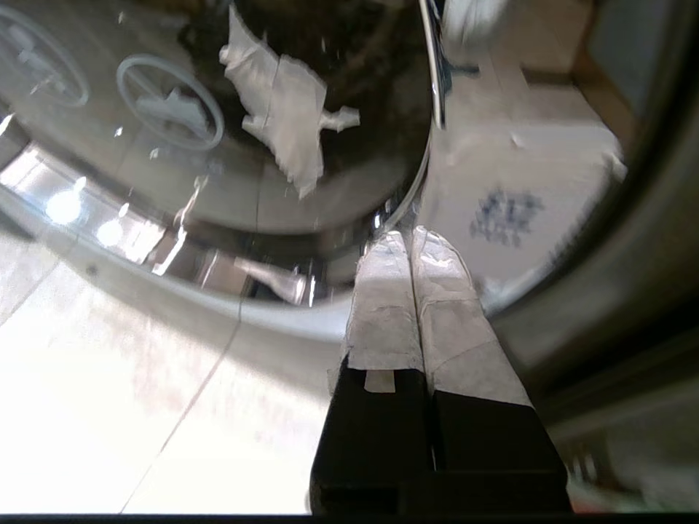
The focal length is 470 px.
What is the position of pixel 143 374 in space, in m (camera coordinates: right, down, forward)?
(-0.314, 0.171, 0.738)

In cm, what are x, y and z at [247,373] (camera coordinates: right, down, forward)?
(-15.6, 17.2, 74.2)

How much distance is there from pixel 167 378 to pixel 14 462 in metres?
0.223

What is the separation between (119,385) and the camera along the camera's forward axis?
2.397 ft

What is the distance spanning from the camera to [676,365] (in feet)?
0.801

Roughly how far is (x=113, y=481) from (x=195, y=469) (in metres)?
0.112

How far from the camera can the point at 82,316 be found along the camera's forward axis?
77.8 centimetres

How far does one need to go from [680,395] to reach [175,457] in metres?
0.644

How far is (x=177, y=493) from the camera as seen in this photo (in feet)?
2.177

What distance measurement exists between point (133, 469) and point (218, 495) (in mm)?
127

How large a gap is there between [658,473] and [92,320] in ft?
2.549

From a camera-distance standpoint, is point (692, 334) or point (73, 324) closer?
point (692, 334)

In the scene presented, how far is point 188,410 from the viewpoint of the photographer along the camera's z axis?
71.4 cm

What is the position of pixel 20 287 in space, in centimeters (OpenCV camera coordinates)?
(-53.8, 4.2, 80.0)

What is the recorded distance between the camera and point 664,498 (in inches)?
12.94

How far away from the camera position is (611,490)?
0.372 metres

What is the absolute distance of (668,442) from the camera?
0.284 meters

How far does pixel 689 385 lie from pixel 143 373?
2.329 ft

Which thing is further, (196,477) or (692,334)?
(196,477)

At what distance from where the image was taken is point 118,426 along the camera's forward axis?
70.4 centimetres
